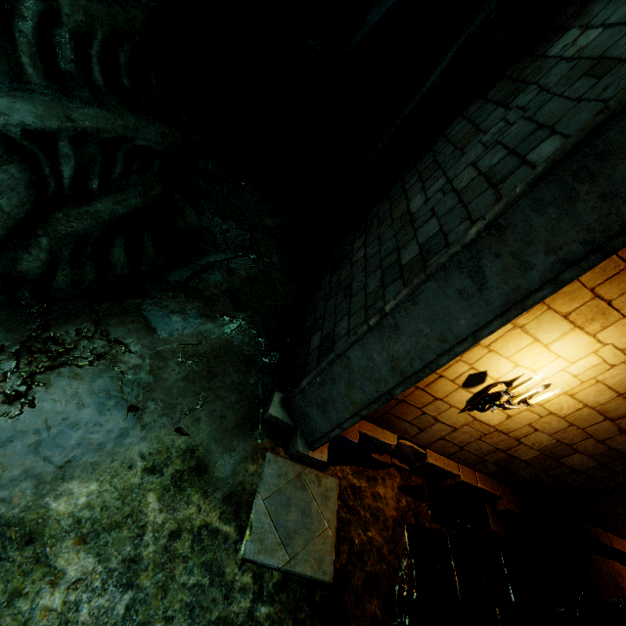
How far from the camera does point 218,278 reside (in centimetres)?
575

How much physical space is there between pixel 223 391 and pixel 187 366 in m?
0.58

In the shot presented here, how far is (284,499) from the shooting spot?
12.2ft

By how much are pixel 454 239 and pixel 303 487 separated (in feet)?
11.4

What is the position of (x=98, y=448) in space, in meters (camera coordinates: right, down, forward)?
(-2.13, 1.34, 3.10)

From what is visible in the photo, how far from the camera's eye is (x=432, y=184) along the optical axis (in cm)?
470

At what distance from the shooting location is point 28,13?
7.75 ft

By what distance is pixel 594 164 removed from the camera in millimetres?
2145

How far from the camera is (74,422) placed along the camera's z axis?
3.09 m

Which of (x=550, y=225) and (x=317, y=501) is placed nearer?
(x=550, y=225)

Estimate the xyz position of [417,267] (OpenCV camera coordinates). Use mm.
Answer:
(1256, -549, 3775)

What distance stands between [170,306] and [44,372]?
174 centimetres

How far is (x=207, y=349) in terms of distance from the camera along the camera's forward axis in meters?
4.46

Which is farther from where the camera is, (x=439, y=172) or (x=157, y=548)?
(x=439, y=172)

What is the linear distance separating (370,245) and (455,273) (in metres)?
2.75

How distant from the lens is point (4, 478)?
2635 millimetres

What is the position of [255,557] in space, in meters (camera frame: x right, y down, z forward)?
(-0.59, 2.51, 3.22)

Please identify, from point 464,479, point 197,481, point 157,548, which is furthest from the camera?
point 464,479

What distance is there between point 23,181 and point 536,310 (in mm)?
5062

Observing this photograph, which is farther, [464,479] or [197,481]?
[464,479]

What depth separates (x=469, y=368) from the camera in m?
3.72

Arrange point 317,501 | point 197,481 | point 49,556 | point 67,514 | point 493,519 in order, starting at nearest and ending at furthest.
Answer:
point 49,556
point 67,514
point 197,481
point 317,501
point 493,519

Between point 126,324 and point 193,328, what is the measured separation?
2.77ft
